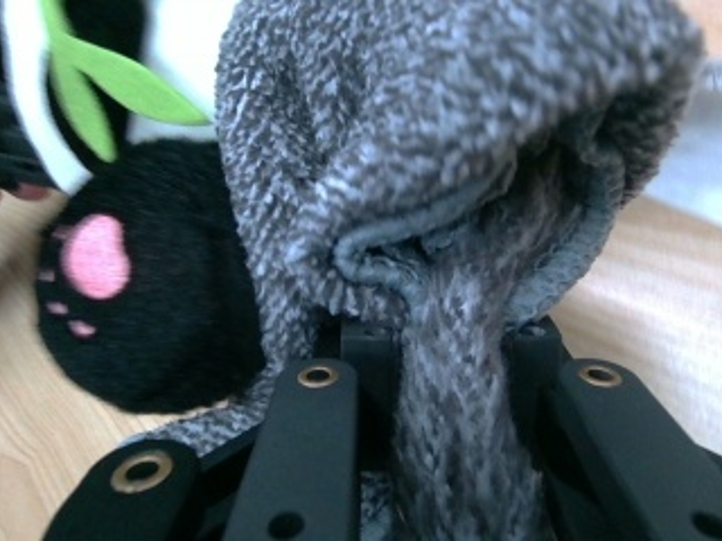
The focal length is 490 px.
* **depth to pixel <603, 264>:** 0.139 m
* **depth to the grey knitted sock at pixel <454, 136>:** 0.059 m
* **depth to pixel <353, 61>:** 0.073 m
